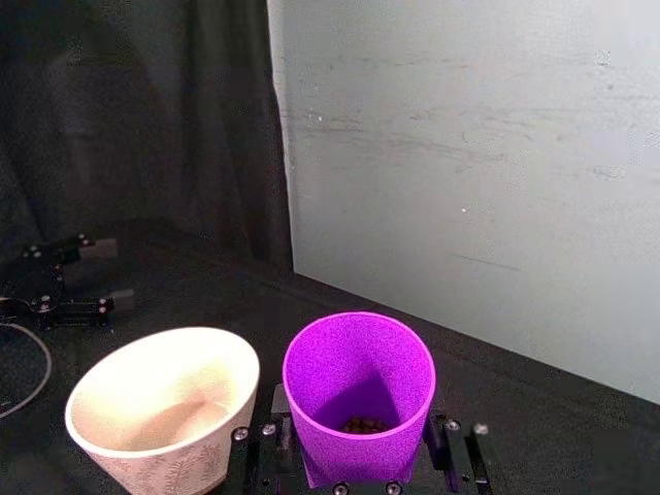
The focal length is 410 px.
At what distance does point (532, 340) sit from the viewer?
2.408 feet

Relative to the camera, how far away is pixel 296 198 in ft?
3.189

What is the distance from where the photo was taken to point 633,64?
519 millimetres

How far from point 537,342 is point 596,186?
29.8 centimetres

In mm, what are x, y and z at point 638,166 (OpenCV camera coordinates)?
(424, -112, 551)

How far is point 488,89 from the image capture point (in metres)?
0.634

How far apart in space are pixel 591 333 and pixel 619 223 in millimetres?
195

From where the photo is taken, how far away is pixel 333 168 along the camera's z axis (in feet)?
2.865

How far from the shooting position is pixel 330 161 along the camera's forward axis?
0.871 metres

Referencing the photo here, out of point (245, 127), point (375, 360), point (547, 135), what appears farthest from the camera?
point (245, 127)

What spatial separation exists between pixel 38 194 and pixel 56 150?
91mm

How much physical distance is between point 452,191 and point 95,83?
0.689 m

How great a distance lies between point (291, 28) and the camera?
818 millimetres

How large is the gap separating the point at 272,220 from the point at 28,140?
48.9cm

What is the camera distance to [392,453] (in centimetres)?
12.5

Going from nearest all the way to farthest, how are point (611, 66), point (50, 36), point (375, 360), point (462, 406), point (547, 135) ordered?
1. point (375, 360)
2. point (462, 406)
3. point (611, 66)
4. point (547, 135)
5. point (50, 36)

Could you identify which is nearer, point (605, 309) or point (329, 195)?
point (605, 309)

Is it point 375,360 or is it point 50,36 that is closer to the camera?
point 375,360

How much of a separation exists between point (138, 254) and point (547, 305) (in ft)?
2.325

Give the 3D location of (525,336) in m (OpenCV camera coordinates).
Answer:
(0.359, 0.162, 0.739)

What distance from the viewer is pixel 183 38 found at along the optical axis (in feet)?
2.536

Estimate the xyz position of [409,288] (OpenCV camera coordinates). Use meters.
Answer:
(0.171, 0.085, 0.860)

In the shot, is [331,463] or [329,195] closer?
[331,463]
